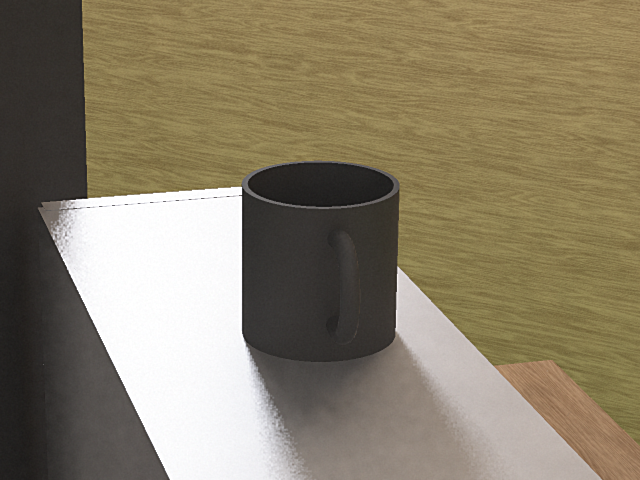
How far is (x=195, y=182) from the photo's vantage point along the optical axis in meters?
3.918

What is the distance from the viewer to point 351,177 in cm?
101.2

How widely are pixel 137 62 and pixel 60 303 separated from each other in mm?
2806

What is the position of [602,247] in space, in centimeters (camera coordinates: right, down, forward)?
(52.2, 1.4, 352.5)

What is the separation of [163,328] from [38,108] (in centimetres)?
26.4

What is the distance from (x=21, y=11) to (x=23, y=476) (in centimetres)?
30.5

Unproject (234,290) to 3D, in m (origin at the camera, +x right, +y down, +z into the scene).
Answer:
(-0.048, 0.028, 1.061)

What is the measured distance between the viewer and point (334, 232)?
0.938 metres

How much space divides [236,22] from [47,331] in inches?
102.64

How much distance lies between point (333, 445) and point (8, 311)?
38.1cm

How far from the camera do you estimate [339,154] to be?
373.5cm

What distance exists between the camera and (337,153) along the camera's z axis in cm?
373.7

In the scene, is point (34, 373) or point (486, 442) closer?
point (486, 442)

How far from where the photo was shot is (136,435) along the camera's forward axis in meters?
0.915

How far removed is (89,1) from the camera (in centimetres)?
391.2

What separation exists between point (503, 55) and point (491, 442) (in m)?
2.675

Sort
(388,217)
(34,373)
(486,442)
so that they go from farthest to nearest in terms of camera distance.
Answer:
(34,373) > (388,217) > (486,442)

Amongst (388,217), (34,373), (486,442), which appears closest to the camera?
(486,442)

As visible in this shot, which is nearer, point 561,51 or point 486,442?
point 486,442

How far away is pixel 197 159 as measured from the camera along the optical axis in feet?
12.791

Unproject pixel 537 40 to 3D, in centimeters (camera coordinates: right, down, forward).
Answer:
(39.6, -36.3, 346.7)

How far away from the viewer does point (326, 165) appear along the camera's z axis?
1.014 m
